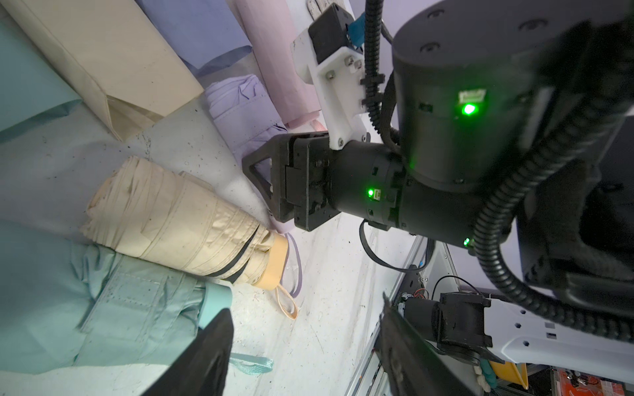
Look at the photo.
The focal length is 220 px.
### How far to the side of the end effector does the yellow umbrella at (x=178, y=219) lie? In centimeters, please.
9.4 cm left

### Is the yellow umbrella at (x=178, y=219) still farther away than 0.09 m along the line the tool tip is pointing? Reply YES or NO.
NO

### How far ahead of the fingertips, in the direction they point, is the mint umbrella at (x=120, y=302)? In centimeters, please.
About 2.8 cm

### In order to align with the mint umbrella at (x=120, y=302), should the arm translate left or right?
Left

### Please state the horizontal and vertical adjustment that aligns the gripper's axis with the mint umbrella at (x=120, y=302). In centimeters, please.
11.3 cm left, then 2.4 cm down

